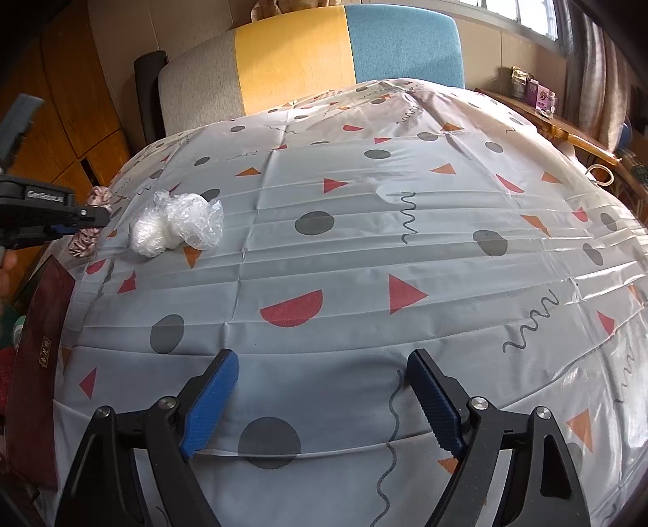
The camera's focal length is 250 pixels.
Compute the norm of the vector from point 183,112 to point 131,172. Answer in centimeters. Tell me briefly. Straight line: 47.4 cm.
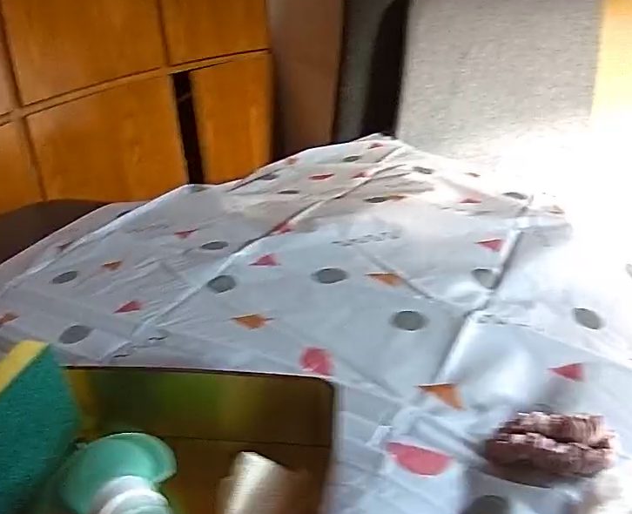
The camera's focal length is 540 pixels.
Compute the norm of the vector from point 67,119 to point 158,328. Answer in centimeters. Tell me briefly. Straight line: 75.7 cm.
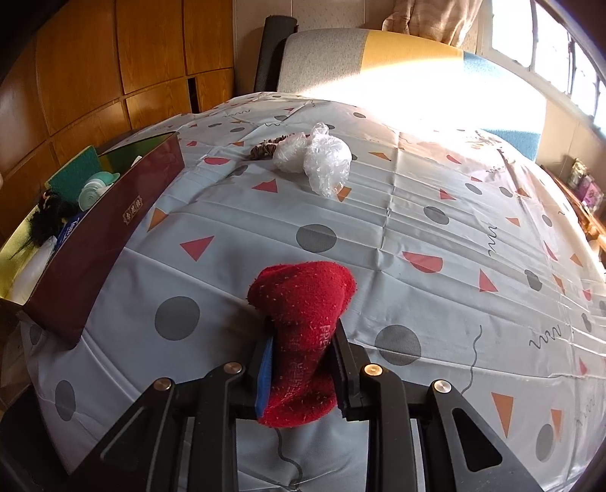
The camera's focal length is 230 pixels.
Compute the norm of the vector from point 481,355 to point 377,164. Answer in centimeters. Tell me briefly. Straight line: 25.8 cm.
